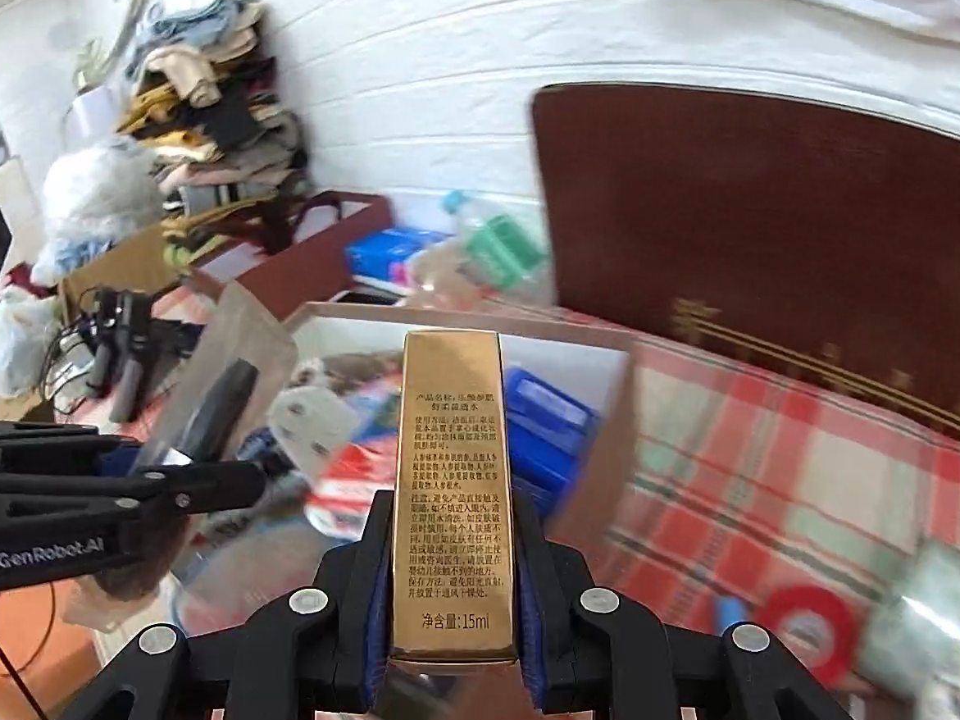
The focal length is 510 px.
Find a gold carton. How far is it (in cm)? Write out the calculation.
Position in the image: (452, 540)
Edges: (394, 501), (510, 501)
Span in pixels = 510 − 394 = 116 px
Real span ≈ 2.3 cm
Depth = focal length × real span / span in pixels = 510 × 2.3 / 116 = 10.1 cm
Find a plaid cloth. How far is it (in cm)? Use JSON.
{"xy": [766, 481], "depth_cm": 31.3}
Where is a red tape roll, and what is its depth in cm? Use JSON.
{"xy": [812, 622], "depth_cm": 21.3}
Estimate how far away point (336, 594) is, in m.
0.079
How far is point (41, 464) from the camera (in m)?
0.149
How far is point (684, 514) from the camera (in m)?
0.315
